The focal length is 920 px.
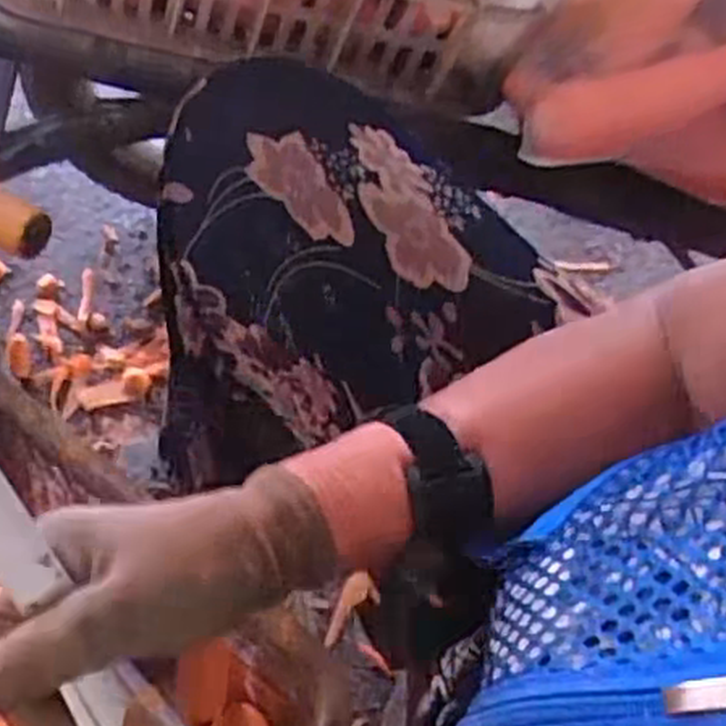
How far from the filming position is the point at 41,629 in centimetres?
29.9

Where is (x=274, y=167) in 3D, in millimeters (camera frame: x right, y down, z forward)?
(-47, -98, 464)

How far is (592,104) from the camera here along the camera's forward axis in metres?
0.53

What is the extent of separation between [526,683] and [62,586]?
0.529ft

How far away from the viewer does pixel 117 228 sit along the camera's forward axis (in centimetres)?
96.0

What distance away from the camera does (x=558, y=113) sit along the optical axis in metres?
0.52

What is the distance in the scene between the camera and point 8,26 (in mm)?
530

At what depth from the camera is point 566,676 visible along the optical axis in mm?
295

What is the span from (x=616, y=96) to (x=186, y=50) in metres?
0.24

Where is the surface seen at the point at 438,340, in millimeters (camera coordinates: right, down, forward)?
(34, -11, 465)

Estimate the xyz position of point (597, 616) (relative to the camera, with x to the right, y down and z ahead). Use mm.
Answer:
(71, 80, 303)

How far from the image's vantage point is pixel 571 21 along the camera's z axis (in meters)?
0.54

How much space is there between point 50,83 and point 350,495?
354mm

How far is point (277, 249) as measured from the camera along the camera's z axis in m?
0.47

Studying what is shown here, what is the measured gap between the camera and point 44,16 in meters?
0.53

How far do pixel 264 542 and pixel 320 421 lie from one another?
146 mm
